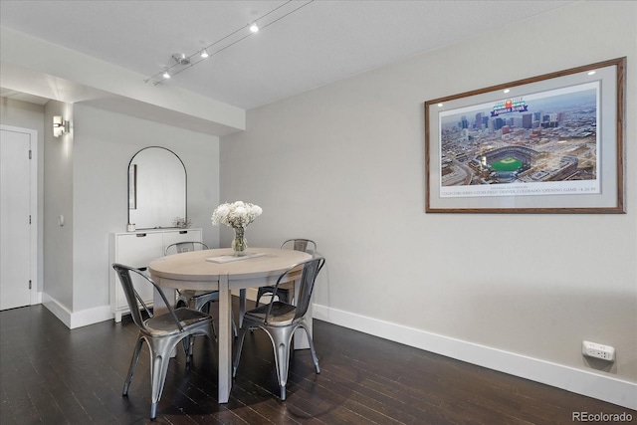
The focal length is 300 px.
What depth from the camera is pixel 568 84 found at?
2.04m

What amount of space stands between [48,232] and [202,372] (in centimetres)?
307

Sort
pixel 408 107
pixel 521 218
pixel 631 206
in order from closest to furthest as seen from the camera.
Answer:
1. pixel 631 206
2. pixel 521 218
3. pixel 408 107

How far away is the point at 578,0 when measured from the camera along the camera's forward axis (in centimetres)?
201

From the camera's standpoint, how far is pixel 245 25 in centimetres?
229

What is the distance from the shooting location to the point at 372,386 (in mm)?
2109

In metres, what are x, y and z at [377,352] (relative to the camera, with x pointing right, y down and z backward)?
(0.51, 1.21, -2.62)

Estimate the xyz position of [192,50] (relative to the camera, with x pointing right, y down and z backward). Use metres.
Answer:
(-1.08, -1.40, -2.62)

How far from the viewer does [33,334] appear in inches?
117

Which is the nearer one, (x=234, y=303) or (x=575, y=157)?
(x=575, y=157)

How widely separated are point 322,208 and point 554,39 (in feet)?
7.71

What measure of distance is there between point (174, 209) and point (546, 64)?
13.7 ft

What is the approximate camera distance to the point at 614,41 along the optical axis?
192 centimetres

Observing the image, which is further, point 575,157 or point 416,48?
point 416,48

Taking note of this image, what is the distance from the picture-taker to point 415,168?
2.73 m

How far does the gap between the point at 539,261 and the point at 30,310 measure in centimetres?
540

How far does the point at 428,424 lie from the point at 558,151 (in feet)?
6.36

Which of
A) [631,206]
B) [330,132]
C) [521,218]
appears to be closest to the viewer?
[631,206]

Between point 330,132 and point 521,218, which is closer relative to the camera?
point 521,218

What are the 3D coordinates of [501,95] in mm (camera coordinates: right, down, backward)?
(1373, -883, -2291)

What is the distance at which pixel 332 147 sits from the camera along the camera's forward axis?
3.30 m

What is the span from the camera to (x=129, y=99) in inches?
120

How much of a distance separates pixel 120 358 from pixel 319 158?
2604 mm
